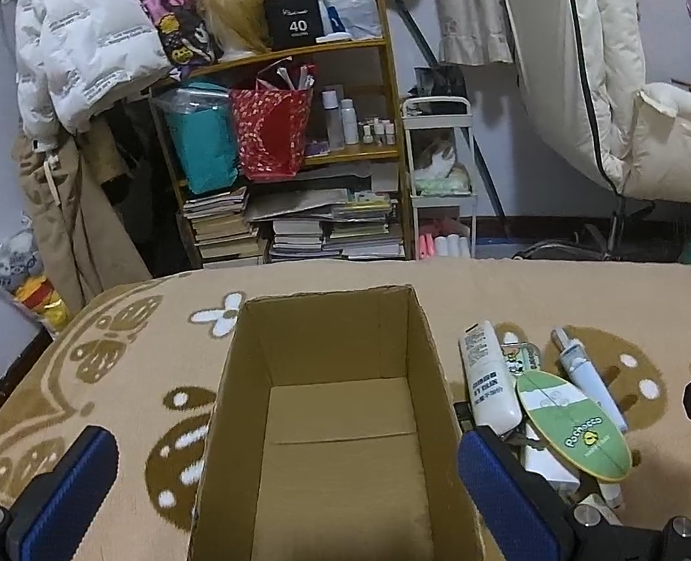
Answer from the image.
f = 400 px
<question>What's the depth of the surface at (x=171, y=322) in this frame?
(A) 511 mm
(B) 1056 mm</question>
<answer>(A)</answer>
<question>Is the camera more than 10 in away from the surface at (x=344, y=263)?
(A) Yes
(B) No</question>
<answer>(A)</answer>
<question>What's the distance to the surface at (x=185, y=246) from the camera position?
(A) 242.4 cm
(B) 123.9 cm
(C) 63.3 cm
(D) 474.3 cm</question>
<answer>(B)</answer>
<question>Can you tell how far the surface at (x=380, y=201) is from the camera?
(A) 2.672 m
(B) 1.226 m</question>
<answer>(B)</answer>
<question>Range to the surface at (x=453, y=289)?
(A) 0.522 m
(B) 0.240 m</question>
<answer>(A)</answer>
